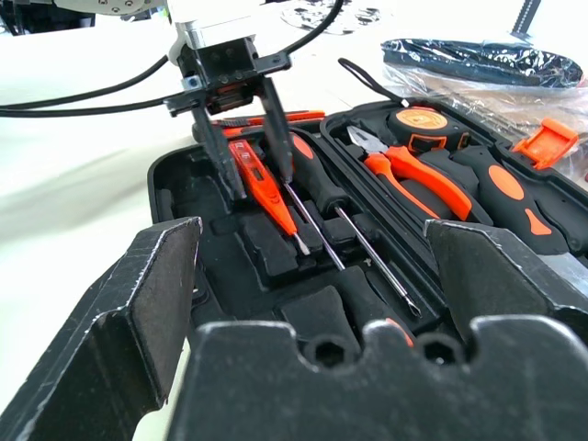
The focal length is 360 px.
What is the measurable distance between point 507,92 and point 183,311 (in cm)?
42.3

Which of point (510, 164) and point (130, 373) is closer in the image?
point (130, 373)

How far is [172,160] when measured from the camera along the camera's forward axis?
27.8cm

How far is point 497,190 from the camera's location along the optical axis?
0.264m

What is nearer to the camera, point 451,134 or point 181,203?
point 181,203

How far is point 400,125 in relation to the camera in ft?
1.066

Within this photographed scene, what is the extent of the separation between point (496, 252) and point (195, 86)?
0.214 m

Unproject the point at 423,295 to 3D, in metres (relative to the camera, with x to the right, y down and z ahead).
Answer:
(0.078, 0.045, 0.212)

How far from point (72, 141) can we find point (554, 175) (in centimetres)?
42.1

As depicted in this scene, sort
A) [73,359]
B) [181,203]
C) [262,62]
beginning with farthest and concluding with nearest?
[181,203], [262,62], [73,359]

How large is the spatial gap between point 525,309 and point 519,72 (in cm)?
41.8

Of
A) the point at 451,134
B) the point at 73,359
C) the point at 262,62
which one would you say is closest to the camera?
the point at 73,359

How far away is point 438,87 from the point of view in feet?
1.294

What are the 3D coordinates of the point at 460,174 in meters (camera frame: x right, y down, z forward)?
(0.132, -0.034, 0.281)

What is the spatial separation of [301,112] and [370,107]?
0.070 metres

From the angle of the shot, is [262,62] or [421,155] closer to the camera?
[262,62]

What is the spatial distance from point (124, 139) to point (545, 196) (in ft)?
1.201

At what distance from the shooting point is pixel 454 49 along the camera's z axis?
1.377 ft

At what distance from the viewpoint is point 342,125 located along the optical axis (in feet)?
1.114

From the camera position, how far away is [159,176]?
0.876ft

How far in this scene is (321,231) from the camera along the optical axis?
24.1cm

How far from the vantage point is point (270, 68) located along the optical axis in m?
0.239

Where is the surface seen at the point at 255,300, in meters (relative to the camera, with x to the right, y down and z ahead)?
(-0.020, 0.049, 0.217)
